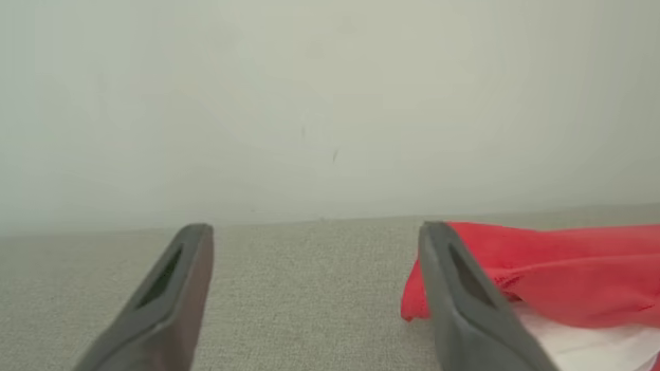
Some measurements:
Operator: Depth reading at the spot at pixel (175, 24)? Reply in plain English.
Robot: Looks like 55.7 cm.
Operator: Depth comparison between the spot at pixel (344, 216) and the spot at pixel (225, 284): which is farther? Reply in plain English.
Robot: Farther: the spot at pixel (344, 216)
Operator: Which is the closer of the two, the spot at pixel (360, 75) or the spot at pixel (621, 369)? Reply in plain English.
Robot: The spot at pixel (621, 369), by the look of it.
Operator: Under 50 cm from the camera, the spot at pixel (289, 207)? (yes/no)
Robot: No.
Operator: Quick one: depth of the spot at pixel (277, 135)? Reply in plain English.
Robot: About 60.5 cm.
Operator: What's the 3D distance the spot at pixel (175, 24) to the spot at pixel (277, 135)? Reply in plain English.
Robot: Looks like 16.3 cm.
